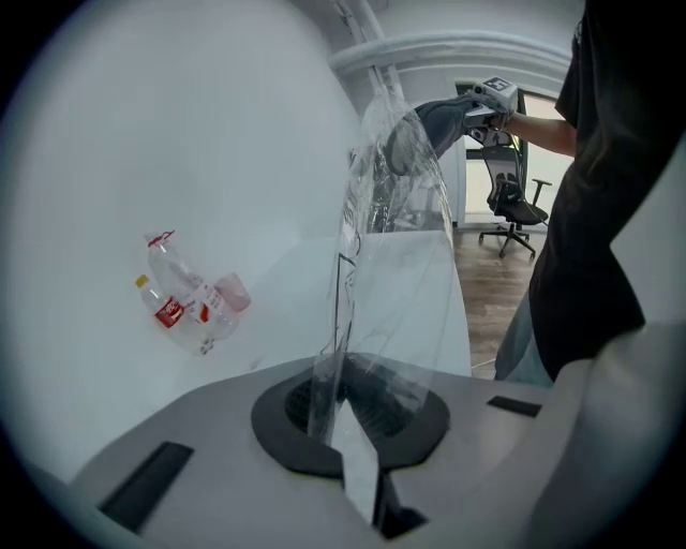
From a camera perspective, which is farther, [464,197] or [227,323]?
[464,197]

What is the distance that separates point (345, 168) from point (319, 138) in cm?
37.3

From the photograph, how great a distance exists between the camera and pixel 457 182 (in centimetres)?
160.4

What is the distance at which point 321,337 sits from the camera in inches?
12.11

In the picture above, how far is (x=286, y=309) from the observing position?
0.396 meters

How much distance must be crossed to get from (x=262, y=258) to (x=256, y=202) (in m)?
0.205

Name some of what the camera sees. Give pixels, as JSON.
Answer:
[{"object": "bag", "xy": [391, 236]}, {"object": "footwear", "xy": [429, 120]}]

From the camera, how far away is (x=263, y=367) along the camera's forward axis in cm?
27.6

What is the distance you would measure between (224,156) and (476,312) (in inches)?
61.59

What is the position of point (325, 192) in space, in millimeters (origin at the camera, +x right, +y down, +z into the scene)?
(-110, -496, 910)

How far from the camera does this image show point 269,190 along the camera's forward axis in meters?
0.549

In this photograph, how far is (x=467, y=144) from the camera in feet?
4.463

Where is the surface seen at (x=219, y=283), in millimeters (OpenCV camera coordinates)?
(-355, 26, 394)

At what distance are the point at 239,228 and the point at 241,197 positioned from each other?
10.5 centimetres

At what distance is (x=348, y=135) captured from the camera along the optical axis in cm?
118.9

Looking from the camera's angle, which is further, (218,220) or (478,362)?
(478,362)

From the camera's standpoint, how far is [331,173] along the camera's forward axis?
3.179ft

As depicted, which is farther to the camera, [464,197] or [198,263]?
[464,197]
